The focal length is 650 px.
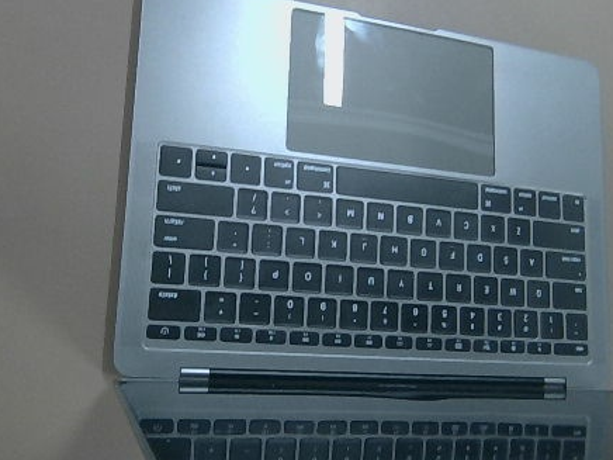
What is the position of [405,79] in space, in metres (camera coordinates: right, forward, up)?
(0.060, 0.398, 0.091)

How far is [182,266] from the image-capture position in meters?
0.34

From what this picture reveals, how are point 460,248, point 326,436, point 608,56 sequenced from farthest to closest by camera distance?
point 608,56
point 460,248
point 326,436

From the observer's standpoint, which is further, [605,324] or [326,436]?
[605,324]

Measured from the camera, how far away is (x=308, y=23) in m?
0.38

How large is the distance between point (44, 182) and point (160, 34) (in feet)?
0.33

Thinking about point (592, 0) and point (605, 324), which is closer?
point (605, 324)

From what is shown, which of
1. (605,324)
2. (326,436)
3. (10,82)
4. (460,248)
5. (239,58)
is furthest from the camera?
(605,324)

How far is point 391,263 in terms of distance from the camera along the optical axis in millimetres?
378

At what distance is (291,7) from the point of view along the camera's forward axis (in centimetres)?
37.8

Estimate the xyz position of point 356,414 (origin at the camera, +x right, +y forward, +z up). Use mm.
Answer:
(23, 311, -86)

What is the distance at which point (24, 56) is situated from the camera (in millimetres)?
327

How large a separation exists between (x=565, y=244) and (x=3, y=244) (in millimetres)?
332

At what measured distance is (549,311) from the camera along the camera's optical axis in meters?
0.41

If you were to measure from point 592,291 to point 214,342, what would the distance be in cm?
24.7

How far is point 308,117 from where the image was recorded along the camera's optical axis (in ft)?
1.22

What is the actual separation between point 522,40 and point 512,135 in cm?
7.3

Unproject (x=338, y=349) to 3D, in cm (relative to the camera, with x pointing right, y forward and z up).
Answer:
(1.7, 36.2, -6.5)

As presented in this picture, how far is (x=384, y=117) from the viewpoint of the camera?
15.34 inches

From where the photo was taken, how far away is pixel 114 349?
319 millimetres

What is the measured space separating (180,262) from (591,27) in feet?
1.10

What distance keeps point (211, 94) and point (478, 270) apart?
0.19 metres

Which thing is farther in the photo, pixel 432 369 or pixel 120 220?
pixel 432 369
